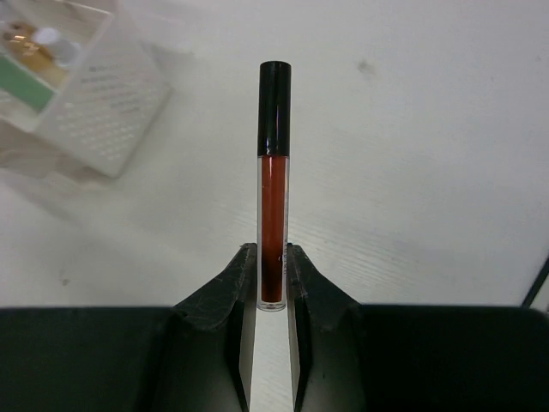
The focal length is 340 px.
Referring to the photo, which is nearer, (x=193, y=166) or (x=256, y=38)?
(x=193, y=166)

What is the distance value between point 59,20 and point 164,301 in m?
0.29

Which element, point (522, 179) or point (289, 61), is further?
point (289, 61)

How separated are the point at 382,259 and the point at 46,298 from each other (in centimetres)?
31.6

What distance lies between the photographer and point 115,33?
0.28 meters

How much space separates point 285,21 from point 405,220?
0.24m

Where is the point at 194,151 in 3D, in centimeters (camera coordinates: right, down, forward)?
(-7.7, -5.3, 33.6)

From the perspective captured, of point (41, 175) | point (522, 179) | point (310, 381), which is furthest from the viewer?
point (41, 175)

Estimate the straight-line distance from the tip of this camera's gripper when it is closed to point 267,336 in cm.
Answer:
14.3

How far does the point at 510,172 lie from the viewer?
0.845ft

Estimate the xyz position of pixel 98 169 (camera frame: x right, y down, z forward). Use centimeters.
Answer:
(-16.8, -3.4, 32.6)

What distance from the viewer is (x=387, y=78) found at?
0.31 metres

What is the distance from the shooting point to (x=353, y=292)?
0.853 ft

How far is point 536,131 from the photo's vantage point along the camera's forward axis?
0.26m

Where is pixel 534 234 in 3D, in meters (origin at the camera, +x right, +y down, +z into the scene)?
(0.190, 0.022, 0.241)

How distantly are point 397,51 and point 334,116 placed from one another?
0.282 ft

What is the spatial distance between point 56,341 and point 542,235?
29.9cm

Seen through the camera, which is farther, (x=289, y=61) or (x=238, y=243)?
(x=289, y=61)

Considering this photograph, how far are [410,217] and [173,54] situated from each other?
30.8cm

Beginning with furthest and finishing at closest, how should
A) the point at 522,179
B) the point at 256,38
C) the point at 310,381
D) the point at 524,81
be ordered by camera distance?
the point at 256,38 → the point at 524,81 → the point at 522,179 → the point at 310,381

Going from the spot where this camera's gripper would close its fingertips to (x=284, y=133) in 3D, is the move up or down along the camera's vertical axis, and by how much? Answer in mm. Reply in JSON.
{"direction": "up", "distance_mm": 49}

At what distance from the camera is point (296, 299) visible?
3.35 inches

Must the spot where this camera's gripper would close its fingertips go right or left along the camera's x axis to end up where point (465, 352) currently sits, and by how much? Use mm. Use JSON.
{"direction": "right", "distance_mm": 18}

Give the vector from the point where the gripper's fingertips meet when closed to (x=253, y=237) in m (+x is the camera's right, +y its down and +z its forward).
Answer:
(-0.016, 0.007, 0.144)

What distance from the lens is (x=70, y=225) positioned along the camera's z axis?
0.35 metres

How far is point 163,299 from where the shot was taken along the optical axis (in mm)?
297

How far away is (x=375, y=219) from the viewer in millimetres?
273
